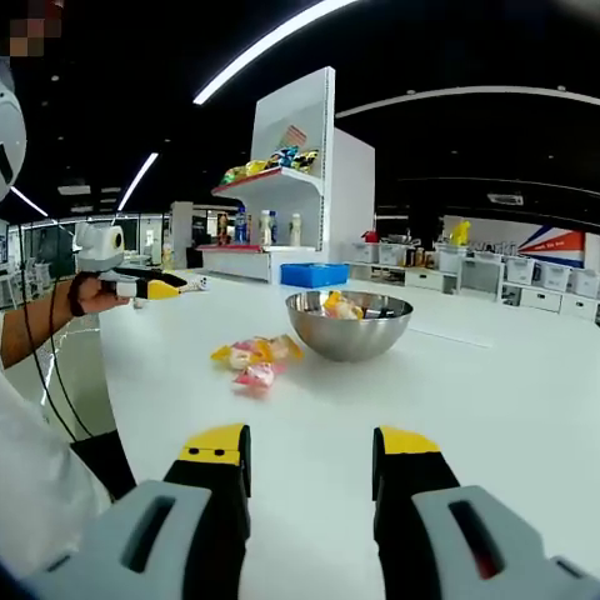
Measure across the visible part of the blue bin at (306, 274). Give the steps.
Real size ≈ 31.1 cm
Edge pixels: (281, 276), (348, 276)
Size in the image = 348 − 281 = 67 px
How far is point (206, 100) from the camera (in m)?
2.036
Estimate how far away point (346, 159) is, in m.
3.109
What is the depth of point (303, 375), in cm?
35.8
